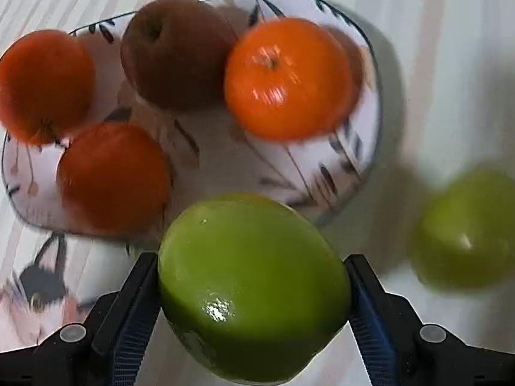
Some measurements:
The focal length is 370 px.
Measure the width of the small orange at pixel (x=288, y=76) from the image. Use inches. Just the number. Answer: 2.4
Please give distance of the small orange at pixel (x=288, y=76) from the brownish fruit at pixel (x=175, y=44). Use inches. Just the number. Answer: 2.3
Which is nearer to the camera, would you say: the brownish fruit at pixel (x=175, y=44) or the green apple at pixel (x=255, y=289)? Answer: green apple
